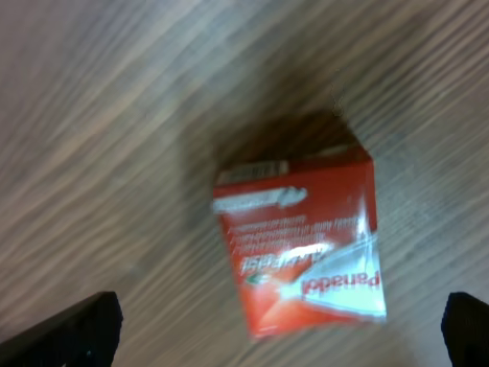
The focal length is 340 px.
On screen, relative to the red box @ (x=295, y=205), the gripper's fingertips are lower.
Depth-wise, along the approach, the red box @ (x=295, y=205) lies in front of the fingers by 55 mm.
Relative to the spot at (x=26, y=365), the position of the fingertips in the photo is higher.
